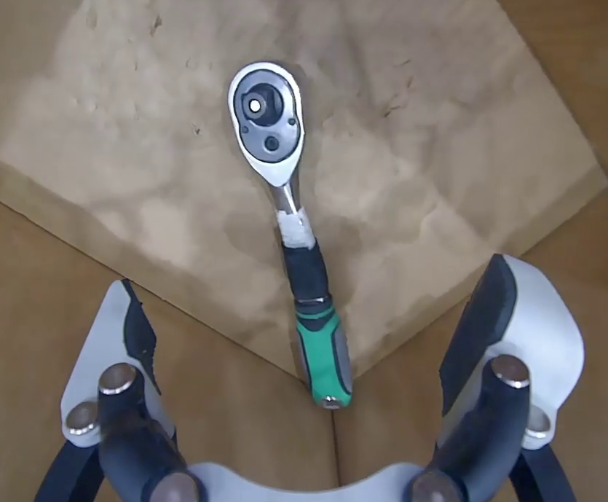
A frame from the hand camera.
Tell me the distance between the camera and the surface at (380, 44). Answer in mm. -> The depth of the surface at (380, 44) is 144 mm.
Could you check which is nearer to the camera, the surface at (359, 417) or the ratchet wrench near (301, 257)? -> Depth-wise, of the surface at (359, 417) and the ratchet wrench near (301, 257), the nearer is the ratchet wrench near (301, 257).
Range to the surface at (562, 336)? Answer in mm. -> In this image, the depth of the surface at (562, 336) is roughly 78 mm.
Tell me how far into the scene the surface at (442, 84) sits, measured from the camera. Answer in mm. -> The image puts the surface at (442, 84) at a depth of 152 mm.
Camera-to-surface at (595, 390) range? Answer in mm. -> From the viewpoint of this photo, the surface at (595, 390) is 135 mm away.
